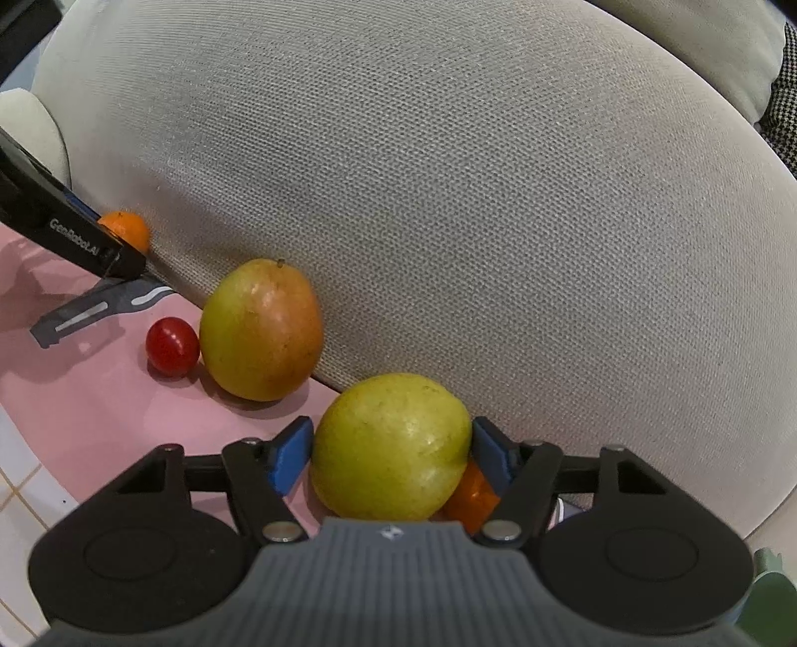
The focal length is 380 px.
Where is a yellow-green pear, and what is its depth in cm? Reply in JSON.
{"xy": [391, 448], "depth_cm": 11.2}
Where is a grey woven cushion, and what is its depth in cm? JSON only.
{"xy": [498, 199], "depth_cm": 14.8}
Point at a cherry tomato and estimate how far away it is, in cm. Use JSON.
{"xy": [172, 346], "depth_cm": 14.8}
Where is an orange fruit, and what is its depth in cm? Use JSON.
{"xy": [468, 498], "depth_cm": 14.6}
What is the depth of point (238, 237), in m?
0.177
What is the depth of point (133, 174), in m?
0.182
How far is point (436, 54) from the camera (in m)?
0.135
